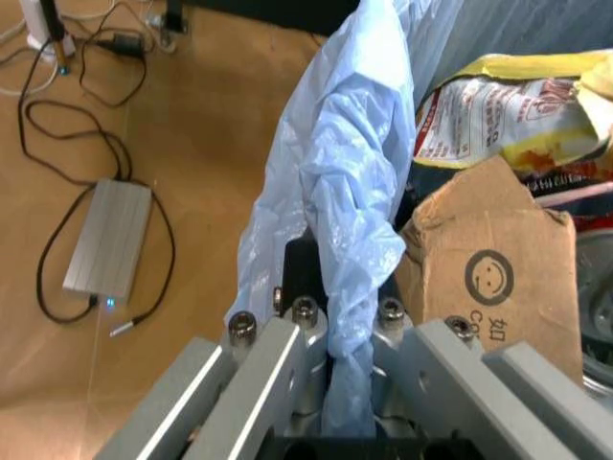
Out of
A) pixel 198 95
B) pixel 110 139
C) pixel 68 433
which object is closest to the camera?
pixel 68 433

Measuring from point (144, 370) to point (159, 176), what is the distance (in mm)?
438

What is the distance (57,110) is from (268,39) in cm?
83.7

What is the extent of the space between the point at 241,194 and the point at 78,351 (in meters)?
0.542

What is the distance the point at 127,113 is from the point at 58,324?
536 mm

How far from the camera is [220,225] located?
96.5 cm

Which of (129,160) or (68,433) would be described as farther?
(129,160)

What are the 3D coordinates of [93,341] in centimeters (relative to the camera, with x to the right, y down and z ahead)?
(-50.5, 19.9, 74.0)

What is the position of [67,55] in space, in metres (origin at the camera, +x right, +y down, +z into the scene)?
(-0.759, -0.423, 0.989)

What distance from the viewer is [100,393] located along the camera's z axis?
706 millimetres

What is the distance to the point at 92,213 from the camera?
0.811 metres

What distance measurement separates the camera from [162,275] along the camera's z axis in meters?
0.850

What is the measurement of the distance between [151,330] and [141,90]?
0.645m

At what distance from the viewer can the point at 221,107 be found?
1156mm

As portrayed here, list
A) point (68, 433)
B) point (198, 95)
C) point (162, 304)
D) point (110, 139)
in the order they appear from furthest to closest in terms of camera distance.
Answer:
1. point (198, 95)
2. point (110, 139)
3. point (162, 304)
4. point (68, 433)

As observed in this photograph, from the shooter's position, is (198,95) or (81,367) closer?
(81,367)

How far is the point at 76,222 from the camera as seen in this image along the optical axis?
83.1 cm

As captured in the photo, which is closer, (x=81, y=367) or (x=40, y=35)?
(x=81, y=367)

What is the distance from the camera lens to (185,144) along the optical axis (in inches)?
40.91

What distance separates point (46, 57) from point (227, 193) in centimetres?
66.3

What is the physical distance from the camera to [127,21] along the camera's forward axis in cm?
116.8

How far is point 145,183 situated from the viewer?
0.937 meters

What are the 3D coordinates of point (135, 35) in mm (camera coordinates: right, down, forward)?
(-622, -541, 1141)
